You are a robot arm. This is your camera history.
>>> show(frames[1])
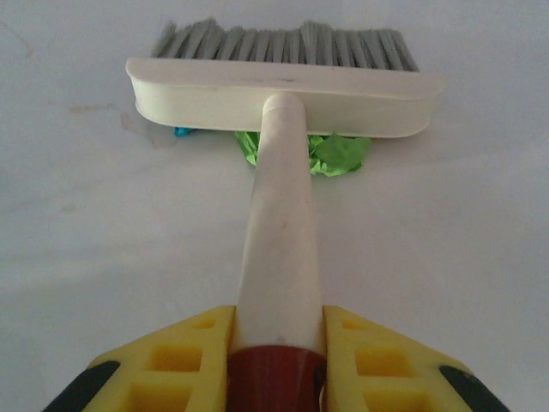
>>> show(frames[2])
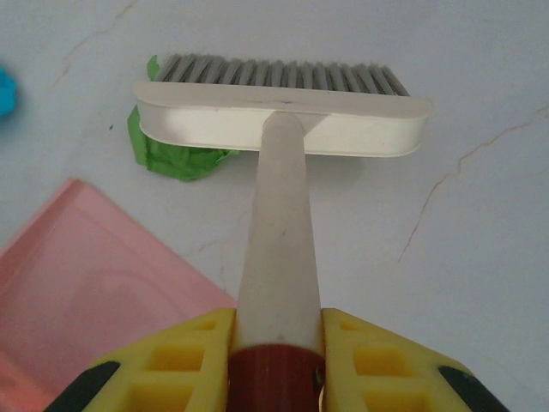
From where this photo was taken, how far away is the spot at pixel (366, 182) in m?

0.238

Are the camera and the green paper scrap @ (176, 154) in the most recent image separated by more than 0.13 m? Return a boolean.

true

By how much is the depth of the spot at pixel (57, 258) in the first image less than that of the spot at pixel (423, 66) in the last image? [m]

0.097

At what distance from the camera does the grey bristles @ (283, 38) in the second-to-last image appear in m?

0.200

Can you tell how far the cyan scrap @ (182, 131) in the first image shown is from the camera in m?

0.179

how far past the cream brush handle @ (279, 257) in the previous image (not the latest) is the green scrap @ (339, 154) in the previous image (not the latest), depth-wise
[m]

0.071

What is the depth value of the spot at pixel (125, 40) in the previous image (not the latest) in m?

0.226

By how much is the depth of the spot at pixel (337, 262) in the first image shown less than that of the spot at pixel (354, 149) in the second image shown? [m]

0.027

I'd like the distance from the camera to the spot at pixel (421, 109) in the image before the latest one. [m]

0.158

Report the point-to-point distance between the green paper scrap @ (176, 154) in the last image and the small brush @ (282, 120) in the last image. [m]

0.094

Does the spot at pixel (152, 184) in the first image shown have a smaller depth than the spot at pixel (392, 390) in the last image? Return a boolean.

false

